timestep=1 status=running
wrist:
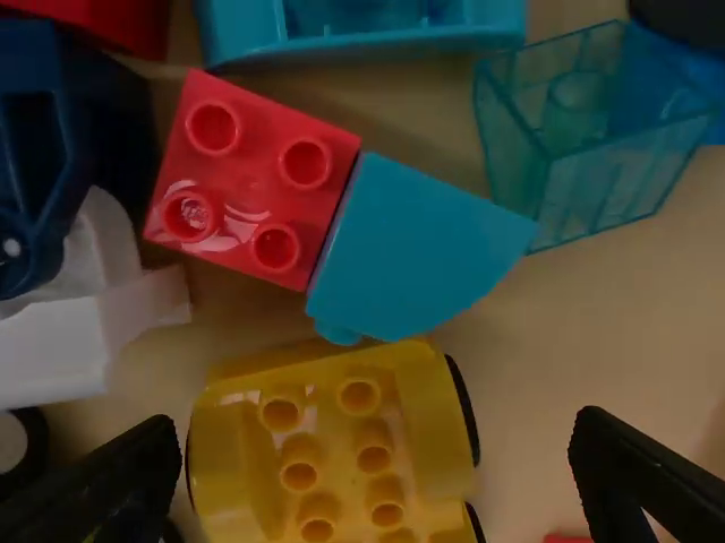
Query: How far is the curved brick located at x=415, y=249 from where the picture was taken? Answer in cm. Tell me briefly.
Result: 8 cm.
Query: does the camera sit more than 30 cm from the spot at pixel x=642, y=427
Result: no
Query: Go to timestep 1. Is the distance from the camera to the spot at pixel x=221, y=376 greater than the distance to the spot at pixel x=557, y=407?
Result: no
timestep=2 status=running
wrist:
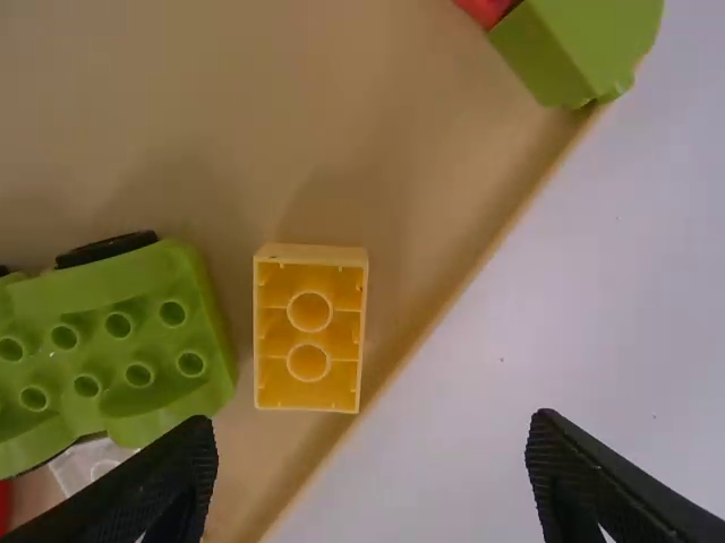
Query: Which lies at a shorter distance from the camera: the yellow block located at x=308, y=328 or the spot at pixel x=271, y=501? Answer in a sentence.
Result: The yellow block located at x=308, y=328 is closer to the camera.
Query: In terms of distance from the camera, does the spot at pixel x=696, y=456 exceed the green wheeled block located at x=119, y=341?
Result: yes
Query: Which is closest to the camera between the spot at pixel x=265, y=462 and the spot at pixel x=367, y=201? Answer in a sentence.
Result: It looks like the spot at pixel x=367, y=201 is nearer.
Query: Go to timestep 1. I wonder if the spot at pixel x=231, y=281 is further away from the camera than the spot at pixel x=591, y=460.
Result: yes
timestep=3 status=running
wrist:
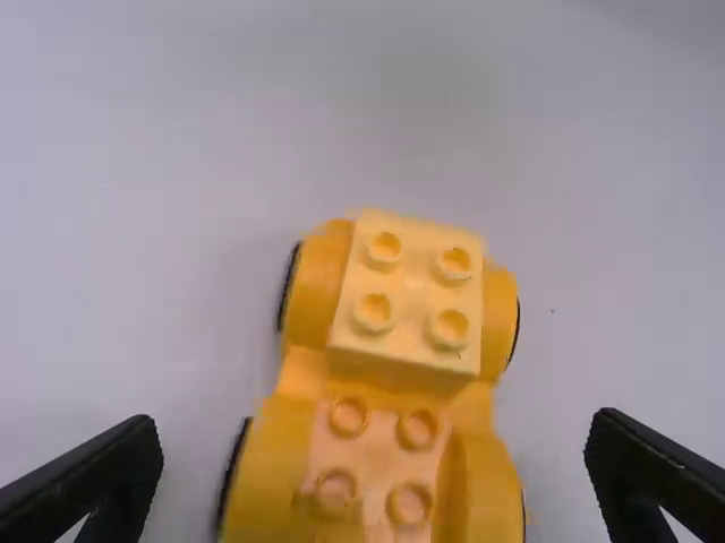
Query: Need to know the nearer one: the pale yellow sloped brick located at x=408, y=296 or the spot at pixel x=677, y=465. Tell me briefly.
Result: The spot at pixel x=677, y=465, by the look of it.
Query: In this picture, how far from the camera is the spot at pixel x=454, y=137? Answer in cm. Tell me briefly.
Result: Approximately 18 cm.
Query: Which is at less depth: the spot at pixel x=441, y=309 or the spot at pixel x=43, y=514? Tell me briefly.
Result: The spot at pixel x=43, y=514, by the look of it.
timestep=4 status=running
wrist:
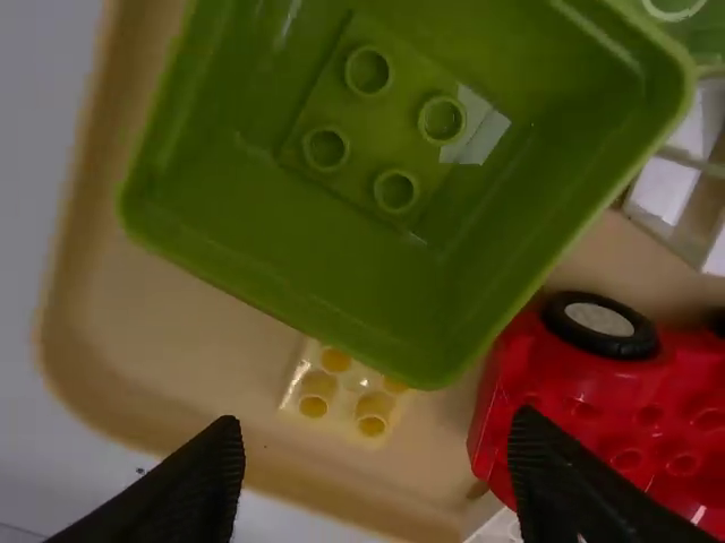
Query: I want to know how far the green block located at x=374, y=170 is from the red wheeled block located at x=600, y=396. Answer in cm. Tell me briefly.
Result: Roughly 8 cm in a straight line.
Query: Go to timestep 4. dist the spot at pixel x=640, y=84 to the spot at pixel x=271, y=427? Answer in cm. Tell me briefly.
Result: roughly 14 cm
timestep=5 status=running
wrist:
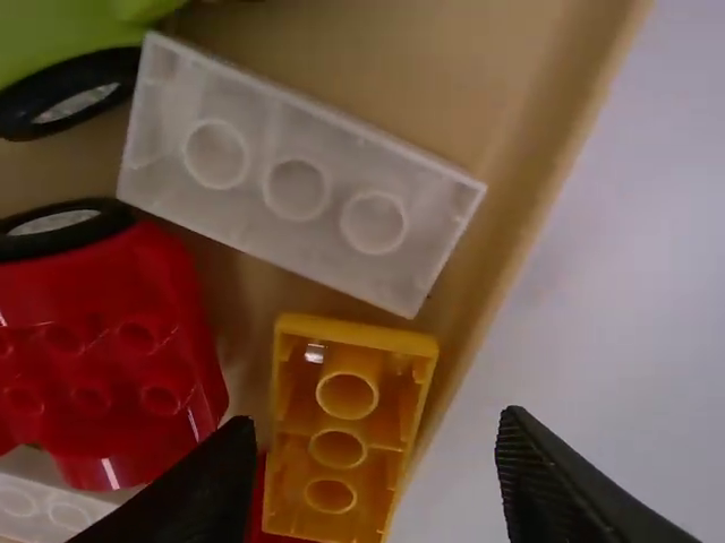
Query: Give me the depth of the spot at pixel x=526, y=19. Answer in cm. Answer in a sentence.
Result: It's about 8 cm away.
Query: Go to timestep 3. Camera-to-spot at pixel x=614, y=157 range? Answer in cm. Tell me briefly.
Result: 19 cm.
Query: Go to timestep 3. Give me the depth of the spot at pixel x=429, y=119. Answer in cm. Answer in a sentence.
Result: The depth is 19 cm.
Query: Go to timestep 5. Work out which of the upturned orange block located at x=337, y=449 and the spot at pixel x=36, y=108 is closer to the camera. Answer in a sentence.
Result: The spot at pixel x=36, y=108 sits closer.
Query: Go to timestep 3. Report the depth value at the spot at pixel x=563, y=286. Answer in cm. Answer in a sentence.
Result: The depth is 15 cm.
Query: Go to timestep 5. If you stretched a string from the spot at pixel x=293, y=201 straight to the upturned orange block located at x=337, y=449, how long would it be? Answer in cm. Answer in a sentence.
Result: I get 6 cm.
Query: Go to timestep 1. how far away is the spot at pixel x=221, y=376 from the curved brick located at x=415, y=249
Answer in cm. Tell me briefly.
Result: roughly 5 cm
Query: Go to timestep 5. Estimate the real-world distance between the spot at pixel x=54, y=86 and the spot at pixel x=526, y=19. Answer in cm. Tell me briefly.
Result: Around 8 cm.
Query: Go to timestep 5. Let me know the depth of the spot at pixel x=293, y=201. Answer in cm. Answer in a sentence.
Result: The depth is 8 cm.
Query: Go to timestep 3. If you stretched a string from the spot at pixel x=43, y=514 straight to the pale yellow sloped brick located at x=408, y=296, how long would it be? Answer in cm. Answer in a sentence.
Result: That's roughly 7 cm.
